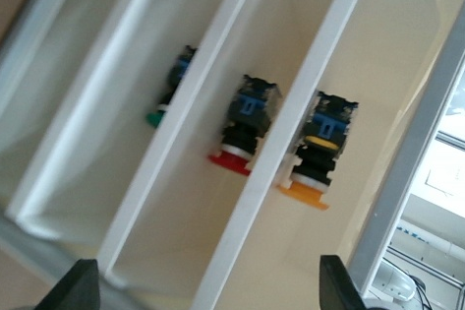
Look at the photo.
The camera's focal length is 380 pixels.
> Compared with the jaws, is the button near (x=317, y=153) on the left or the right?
right
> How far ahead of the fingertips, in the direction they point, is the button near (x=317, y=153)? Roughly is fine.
10 cm
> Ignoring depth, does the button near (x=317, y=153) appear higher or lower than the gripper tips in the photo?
higher
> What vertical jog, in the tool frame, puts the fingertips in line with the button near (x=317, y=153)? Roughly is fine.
up 3 cm
